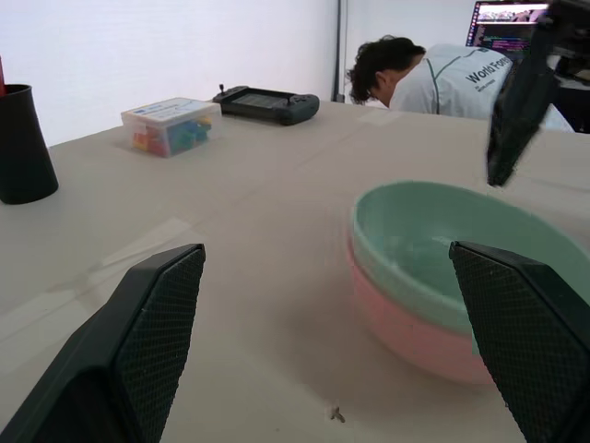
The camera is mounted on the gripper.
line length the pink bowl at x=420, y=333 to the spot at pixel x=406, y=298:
22 millimetres
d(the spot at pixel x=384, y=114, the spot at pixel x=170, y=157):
412 millimetres
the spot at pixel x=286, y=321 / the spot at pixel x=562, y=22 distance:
236 millimetres
